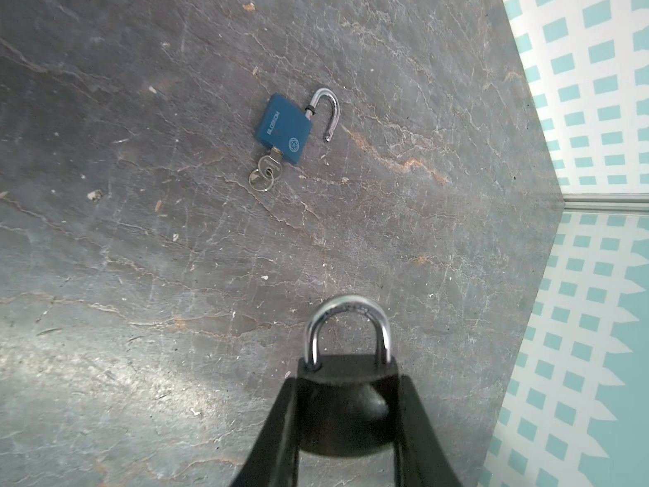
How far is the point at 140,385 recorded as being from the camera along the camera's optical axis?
0.639 ft

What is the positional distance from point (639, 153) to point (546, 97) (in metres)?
0.212

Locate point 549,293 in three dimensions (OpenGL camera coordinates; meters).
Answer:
(0.534, -0.111, -0.625)

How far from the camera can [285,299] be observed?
0.246 m

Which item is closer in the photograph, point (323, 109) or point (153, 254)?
point (153, 254)

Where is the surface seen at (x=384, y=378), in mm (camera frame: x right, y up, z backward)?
(19, -38, -84)

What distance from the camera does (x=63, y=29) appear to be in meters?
0.153

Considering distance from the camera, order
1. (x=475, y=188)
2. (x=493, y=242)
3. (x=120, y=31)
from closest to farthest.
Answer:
(x=120, y=31), (x=475, y=188), (x=493, y=242)

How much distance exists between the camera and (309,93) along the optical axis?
23.4 centimetres

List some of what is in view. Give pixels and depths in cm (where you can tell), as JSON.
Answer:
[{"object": "black padlock", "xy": [349, 409], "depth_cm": 8.3}, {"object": "blue padlock", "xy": [284, 127], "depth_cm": 21.1}, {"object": "small metal ring", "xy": [260, 179]}, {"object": "silver shackle", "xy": [346, 324]}]

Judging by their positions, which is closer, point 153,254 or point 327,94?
point 153,254

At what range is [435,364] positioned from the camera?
396mm

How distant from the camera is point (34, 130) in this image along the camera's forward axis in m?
0.153

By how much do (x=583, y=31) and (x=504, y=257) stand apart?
35.1 centimetres

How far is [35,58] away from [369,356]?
0.212 metres

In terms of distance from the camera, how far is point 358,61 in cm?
25.7

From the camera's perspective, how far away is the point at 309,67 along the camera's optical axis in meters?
0.232

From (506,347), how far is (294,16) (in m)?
0.620
